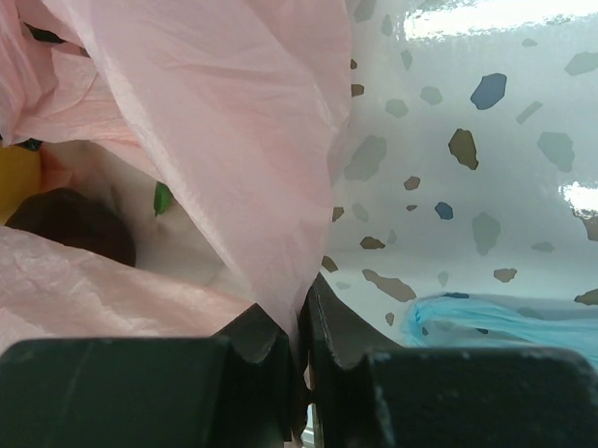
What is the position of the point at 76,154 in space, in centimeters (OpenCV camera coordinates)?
(-16.3, -5.1, 28.0)

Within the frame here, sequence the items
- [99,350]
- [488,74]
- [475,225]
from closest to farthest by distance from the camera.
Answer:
[99,350] < [488,74] < [475,225]

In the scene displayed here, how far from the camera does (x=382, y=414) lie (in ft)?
0.097

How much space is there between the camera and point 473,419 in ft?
0.095

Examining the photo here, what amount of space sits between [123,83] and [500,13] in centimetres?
14.7

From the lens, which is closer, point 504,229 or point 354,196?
point 504,229

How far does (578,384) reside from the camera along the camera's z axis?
3.2 cm

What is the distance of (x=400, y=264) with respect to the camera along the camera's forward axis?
204mm

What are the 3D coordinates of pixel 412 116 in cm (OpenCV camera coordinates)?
(5.4, -5.1, 17.8)

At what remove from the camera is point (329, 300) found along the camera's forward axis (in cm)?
10.5

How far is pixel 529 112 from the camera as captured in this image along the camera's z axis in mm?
158

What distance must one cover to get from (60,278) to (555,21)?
26.7cm

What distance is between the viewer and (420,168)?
184 millimetres

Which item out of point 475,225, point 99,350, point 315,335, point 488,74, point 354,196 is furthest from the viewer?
point 354,196

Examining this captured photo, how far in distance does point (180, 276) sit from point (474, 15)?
23.4 centimetres

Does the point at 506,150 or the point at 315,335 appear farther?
the point at 506,150

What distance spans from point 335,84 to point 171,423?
0.564 feet

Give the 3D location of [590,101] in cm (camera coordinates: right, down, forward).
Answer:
(11.6, -4.9, 14.9)

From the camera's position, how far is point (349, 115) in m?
0.187

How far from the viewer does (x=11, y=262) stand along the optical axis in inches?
8.64

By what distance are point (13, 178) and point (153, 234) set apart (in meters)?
0.107

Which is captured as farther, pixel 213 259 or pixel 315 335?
pixel 213 259

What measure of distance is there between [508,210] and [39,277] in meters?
0.250
